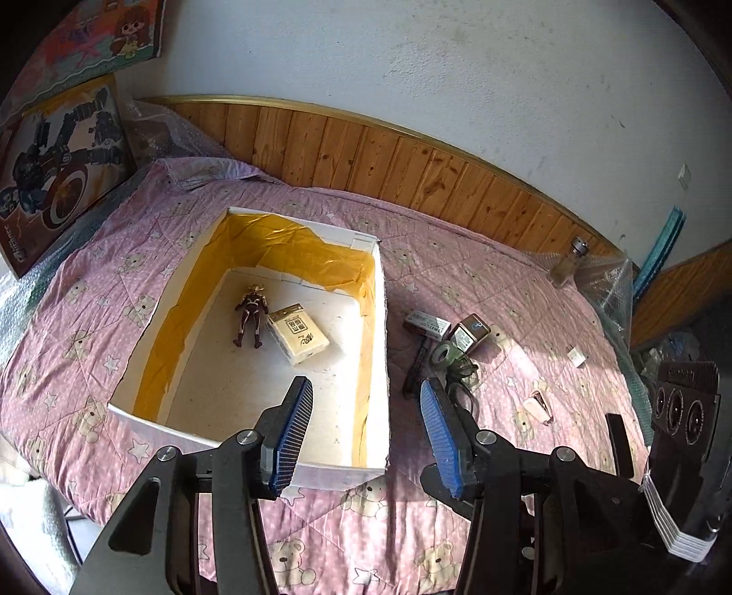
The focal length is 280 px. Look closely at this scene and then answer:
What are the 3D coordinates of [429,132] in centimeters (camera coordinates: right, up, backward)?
(16.2, 44.8, -59.6)

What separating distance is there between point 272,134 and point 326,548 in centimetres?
83.0

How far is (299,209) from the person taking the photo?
24.32 inches

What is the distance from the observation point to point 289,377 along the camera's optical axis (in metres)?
0.342

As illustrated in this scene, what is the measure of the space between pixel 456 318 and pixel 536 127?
58.3 cm

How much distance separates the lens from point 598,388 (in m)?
0.503

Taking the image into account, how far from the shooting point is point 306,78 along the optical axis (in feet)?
1.637

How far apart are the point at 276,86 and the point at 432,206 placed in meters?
0.541

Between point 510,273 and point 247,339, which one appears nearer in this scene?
point 247,339

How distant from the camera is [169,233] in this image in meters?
0.451

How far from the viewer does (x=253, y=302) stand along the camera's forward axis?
1.269ft

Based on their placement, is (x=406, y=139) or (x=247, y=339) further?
(x=406, y=139)

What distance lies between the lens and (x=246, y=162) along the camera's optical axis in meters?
0.655

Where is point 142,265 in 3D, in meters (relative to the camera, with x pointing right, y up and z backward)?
(-0.398, 0.080, -0.379)

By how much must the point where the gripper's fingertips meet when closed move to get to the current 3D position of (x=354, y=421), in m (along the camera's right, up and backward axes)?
(-0.013, -0.098, -0.187)

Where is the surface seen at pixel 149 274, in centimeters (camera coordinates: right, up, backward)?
(-36.6, 6.1, -37.1)

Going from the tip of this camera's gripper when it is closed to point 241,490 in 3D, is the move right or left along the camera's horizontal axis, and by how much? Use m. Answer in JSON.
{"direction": "left", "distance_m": 0.031}

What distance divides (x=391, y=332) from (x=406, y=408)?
13.0 cm

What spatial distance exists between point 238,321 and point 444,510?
0.371 m

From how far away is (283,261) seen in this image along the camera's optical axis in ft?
1.376

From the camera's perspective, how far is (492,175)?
0.652 meters

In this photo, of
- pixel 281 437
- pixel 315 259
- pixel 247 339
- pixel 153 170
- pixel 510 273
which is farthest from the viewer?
pixel 510 273

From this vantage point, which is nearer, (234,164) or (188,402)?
(188,402)

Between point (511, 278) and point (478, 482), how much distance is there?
2.463 feet

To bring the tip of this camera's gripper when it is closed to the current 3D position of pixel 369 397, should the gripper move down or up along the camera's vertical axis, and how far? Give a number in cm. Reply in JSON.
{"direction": "down", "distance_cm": 5.1}

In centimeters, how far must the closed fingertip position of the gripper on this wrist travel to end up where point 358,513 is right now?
21.9

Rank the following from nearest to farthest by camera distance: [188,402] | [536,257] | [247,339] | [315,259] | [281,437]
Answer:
1. [281,437]
2. [188,402]
3. [247,339]
4. [315,259]
5. [536,257]
